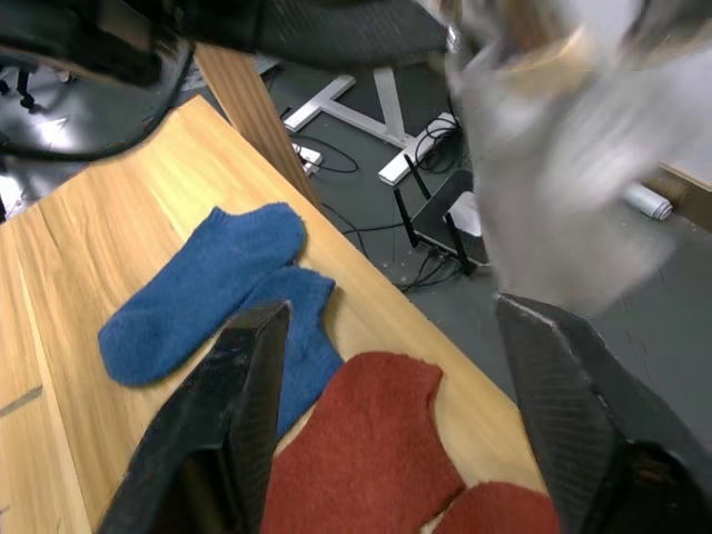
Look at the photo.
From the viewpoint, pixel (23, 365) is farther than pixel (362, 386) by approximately 91 millimetres.
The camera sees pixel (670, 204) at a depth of 912 millimetres.
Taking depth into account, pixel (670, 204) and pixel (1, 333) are 1131 millimetres apart.
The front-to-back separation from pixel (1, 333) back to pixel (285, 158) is 114 millimetres.
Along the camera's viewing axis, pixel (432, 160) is 1182 millimetres out.
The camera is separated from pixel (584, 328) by 78 millimetres.
